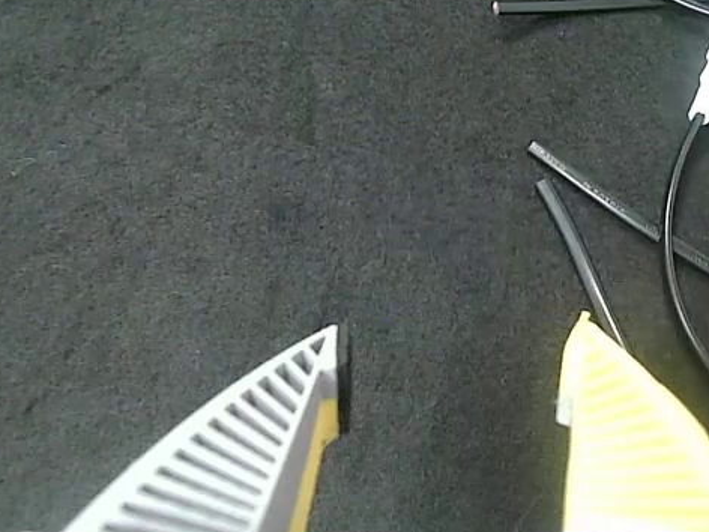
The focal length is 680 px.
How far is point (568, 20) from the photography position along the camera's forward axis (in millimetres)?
243

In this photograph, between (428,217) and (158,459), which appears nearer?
(158,459)

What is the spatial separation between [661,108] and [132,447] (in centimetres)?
20.0

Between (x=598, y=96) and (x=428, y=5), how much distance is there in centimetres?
7.0

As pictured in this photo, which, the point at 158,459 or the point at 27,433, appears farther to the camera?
the point at 27,433

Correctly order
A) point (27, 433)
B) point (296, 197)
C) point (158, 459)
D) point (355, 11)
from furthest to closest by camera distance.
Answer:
point (355, 11), point (296, 197), point (27, 433), point (158, 459)

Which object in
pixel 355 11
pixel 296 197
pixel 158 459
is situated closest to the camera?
pixel 158 459

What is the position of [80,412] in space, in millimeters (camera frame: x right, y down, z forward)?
(-77, 41, 200)

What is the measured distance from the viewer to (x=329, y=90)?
235 mm

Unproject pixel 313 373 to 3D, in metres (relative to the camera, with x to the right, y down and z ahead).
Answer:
(-0.007, 0.017, 0.111)

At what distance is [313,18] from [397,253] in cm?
9.6

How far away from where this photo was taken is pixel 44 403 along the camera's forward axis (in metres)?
0.201

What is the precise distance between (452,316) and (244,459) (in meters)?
0.122

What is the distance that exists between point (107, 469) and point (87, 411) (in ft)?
0.057

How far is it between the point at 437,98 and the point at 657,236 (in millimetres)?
85

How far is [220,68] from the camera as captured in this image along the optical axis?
0.239 m

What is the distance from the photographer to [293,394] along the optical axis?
0.107 metres

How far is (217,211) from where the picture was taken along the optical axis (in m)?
0.220

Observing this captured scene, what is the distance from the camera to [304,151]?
0.745ft

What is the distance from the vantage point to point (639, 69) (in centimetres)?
23.5

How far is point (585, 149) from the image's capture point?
0.225m

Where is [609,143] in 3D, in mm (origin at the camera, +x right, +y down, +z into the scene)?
(86, -41, 226)
